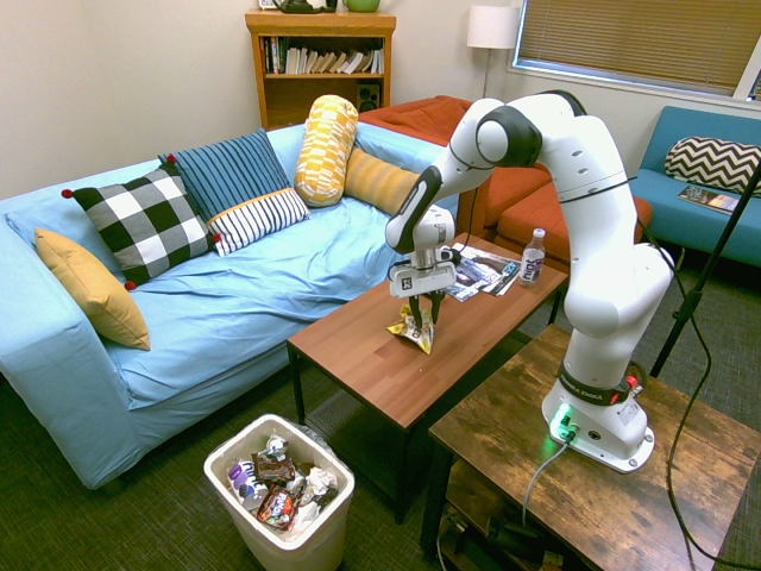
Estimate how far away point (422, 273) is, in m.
1.28
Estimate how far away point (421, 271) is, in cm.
127.1
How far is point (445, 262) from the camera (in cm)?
129.1
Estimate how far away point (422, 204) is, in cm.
103.0
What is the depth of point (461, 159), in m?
0.95
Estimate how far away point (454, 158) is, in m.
0.96
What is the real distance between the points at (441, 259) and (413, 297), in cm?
12.8
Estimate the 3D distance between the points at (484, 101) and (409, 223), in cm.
30.3
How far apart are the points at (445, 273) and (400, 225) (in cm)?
26.5
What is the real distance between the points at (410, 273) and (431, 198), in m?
0.29
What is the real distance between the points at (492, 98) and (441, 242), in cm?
36.6
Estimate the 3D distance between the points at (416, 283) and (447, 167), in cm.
37.7
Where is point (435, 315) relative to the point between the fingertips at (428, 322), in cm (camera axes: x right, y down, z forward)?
2.1, -2.0, 0.5
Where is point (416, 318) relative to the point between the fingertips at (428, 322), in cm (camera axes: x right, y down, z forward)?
-3.5, -1.5, -2.2
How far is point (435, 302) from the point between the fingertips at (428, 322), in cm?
6.1
